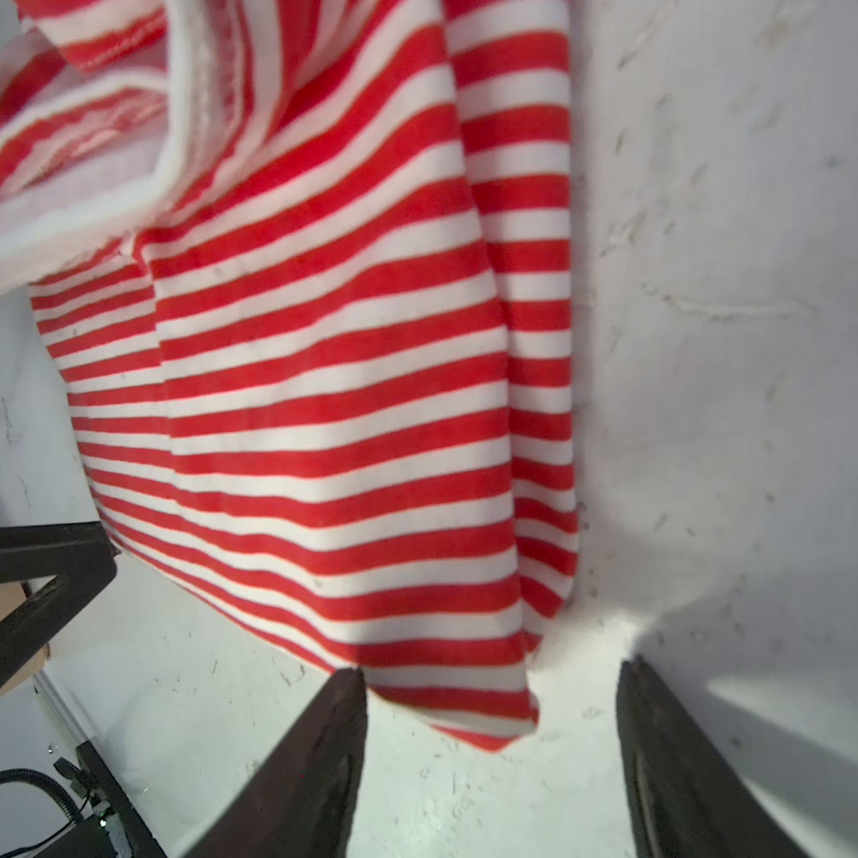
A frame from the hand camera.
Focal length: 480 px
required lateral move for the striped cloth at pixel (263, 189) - left
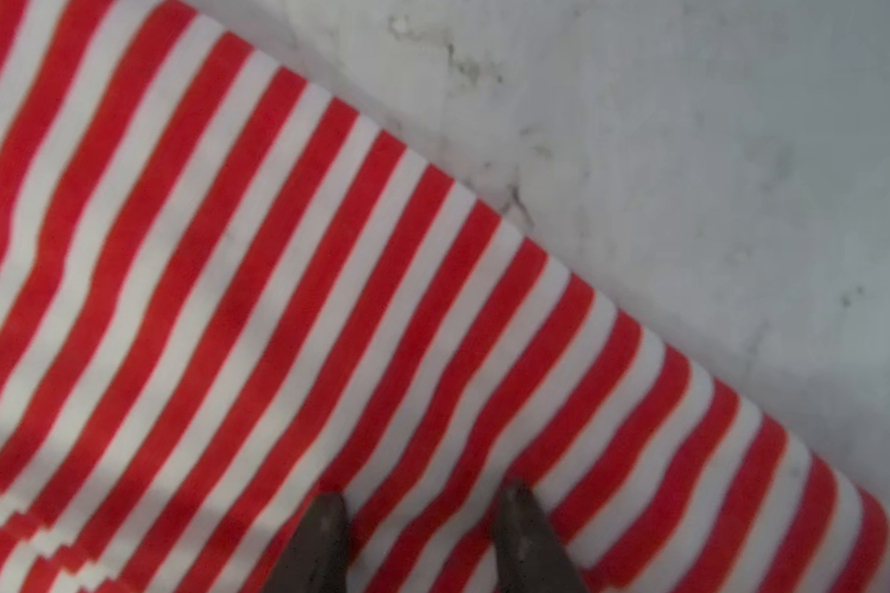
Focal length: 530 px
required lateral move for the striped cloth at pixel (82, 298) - left
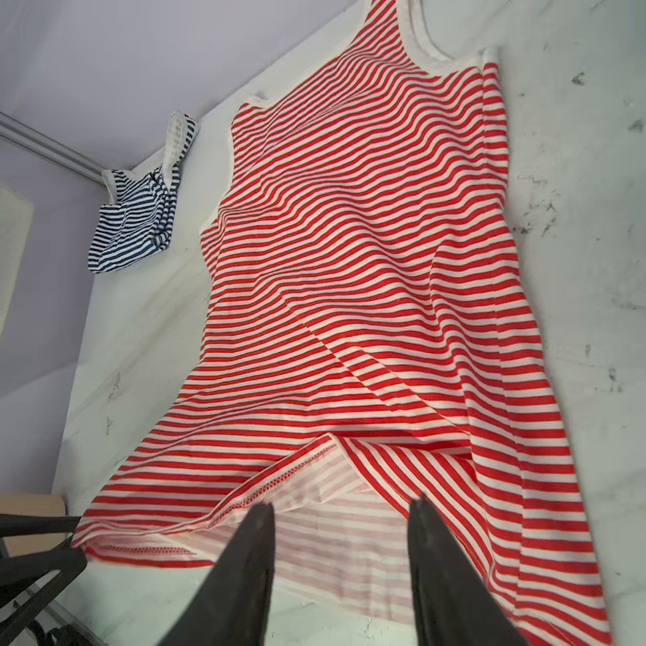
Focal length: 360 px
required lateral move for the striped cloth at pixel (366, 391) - right
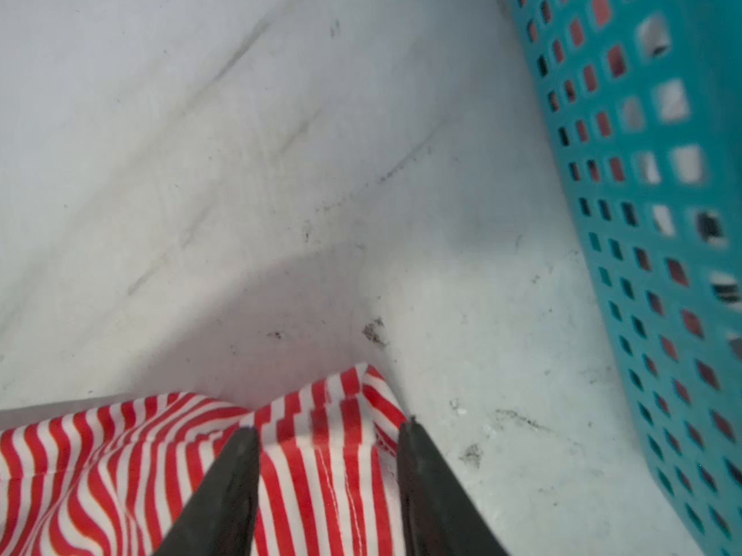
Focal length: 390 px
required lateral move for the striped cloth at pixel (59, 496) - left
